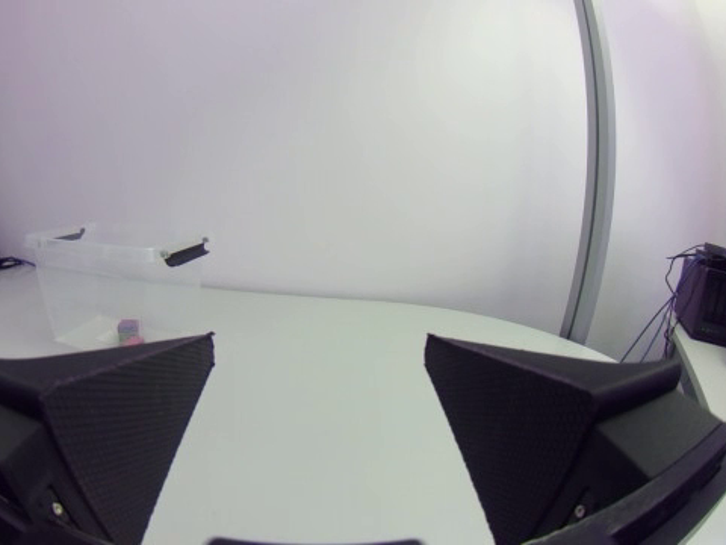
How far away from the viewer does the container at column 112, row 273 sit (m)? 0.350 m from the camera.
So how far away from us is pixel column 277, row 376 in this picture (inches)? I'd say 17.7 in.
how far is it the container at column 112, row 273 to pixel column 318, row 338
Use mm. Around 350 mm, point to point.
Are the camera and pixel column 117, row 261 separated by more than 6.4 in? yes
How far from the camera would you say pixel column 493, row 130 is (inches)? Its depth is about 29.6 in.
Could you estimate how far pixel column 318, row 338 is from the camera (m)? Around 0.584 m.
